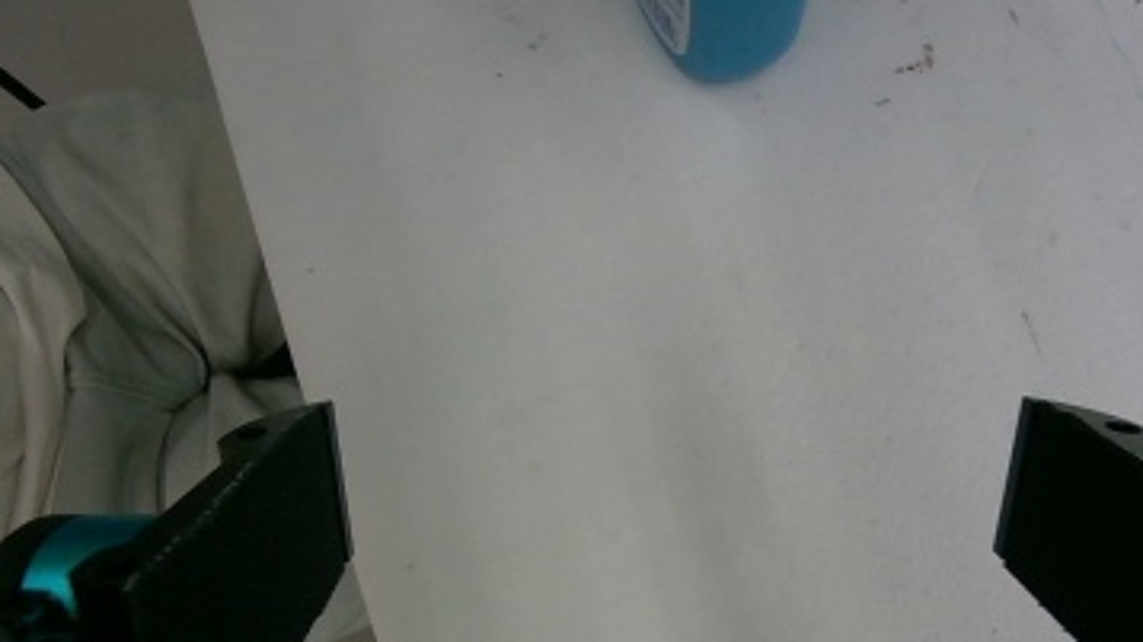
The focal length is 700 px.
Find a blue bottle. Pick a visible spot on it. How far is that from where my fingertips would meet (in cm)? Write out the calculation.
Where the fingertips would meet: at (651, 422), depth ≈ 11.2 cm
Blue bottle: at (723, 36), depth ≈ 21.5 cm
Forward = object depth − fingertip depth = 21.5 − 11.2 = 10.3 cm
Right of the fingertips ≈ 3.1 cm
Down from the fingertips ≈ -11.4 cm
Distance = √(forward² + right² + down²) = √(10.3² + 3.1² + (-11.4)²) = 15.7 cm
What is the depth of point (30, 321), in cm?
34.5
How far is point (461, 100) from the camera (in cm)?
25.4
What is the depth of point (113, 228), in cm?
39.1
